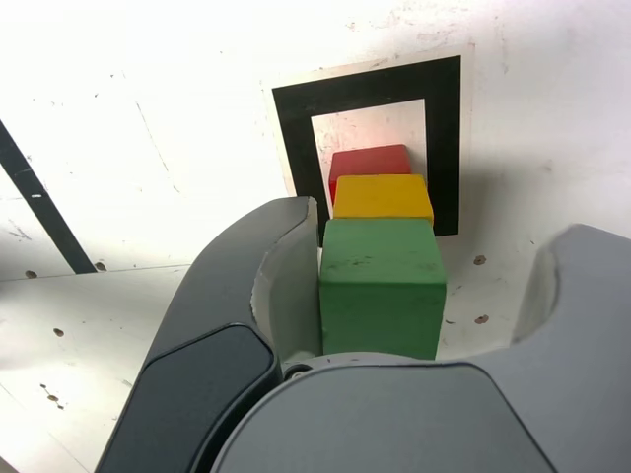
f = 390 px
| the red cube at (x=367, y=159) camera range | 20.9 centimeters. |
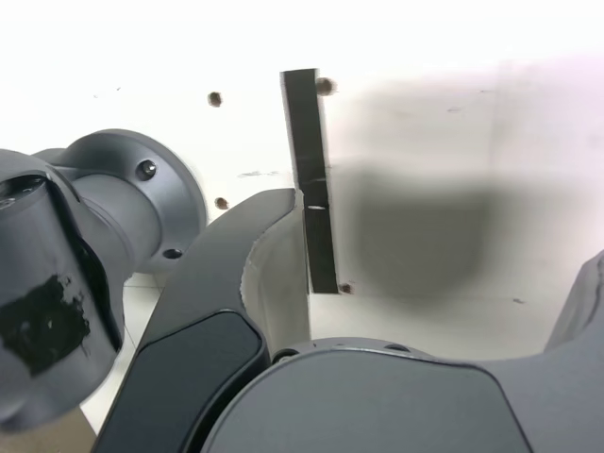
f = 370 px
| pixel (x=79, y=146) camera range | 22.7 centimeters. |
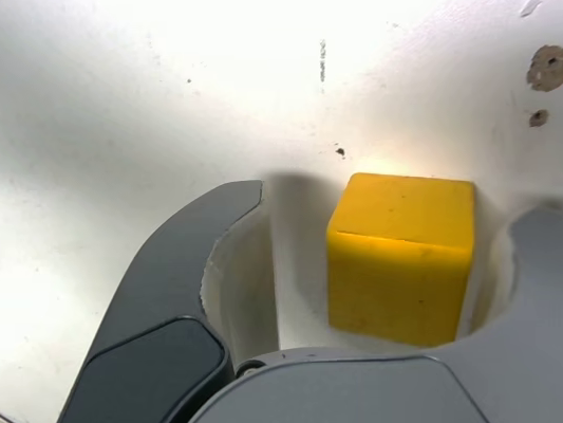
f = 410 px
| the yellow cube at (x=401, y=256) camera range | 11.5 centimeters. |
